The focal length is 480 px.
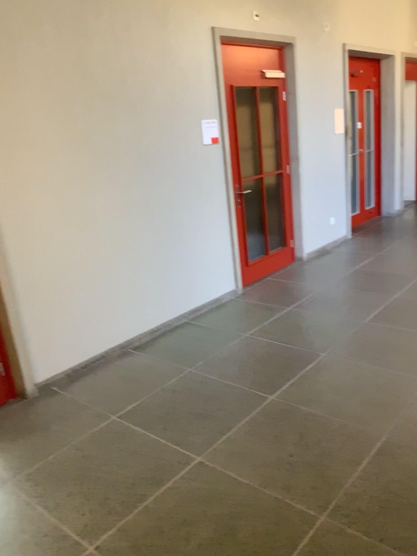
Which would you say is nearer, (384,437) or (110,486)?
(110,486)

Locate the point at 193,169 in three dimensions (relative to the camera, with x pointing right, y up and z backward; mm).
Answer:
(-133, 964, -4229)

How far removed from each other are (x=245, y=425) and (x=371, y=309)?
1.93 meters

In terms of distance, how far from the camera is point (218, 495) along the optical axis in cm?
216

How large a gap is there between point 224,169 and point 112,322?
1.86m

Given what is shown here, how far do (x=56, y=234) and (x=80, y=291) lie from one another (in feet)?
1.50

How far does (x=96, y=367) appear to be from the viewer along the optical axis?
356cm

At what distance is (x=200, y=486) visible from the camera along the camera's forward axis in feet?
7.32

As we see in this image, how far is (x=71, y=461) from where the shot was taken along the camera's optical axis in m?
2.50

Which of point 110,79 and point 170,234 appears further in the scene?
point 170,234

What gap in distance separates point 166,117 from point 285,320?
1.95 meters

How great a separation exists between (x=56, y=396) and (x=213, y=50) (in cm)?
320

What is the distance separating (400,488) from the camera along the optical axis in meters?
2.09

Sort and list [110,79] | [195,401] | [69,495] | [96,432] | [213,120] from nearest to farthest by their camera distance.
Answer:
[69,495]
[96,432]
[195,401]
[110,79]
[213,120]

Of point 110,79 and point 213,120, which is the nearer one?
point 110,79

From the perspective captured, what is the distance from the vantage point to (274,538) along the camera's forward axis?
190 centimetres

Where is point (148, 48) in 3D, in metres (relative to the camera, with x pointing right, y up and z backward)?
(-0.46, 1.78, -3.67)

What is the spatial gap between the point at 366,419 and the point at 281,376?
2.23 ft

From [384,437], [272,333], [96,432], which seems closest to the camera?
[384,437]

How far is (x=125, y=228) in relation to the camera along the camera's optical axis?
371cm

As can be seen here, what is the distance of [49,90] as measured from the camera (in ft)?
10.1

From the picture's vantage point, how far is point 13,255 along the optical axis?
3.02 m

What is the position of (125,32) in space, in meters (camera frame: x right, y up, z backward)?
(-0.61, 1.80, -3.49)
